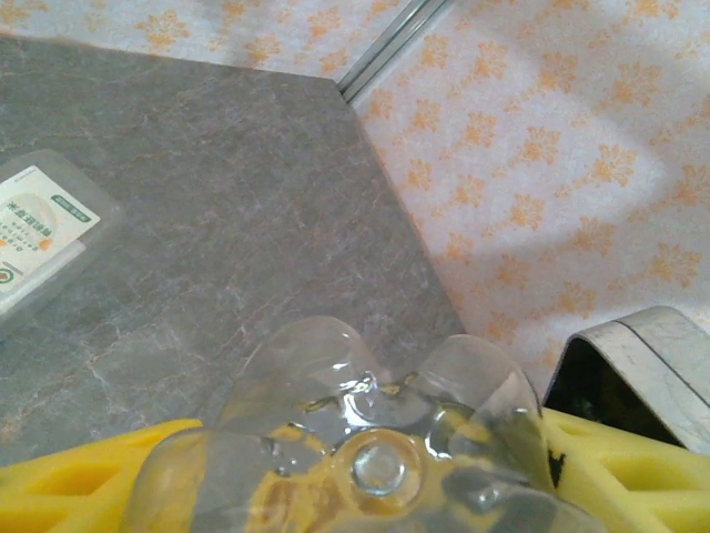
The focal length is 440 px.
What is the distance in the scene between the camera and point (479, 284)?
70.0cm

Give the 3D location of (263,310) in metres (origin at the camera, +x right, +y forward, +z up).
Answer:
(-0.092, 0.465, -0.046)

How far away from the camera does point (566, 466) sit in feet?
0.219

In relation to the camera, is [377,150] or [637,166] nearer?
[637,166]

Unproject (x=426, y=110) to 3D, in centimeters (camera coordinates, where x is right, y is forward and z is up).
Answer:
(12.3, 69.8, 25.2)

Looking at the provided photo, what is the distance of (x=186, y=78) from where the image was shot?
53.1 cm

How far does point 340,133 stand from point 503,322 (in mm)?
394

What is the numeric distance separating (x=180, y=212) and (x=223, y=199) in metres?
0.057

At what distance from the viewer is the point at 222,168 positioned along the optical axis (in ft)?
1.668

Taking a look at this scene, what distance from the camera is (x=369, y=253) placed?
0.615 metres

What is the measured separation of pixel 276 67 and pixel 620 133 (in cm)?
47.6

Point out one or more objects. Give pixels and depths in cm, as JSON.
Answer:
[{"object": "white label", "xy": [39, 239], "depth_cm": 30.7}]

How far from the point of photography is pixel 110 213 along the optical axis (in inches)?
13.64

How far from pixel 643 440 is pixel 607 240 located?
0.577m

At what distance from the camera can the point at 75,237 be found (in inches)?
12.70

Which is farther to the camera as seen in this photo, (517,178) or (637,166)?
(517,178)

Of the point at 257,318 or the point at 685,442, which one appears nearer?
the point at 685,442

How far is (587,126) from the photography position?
556 millimetres
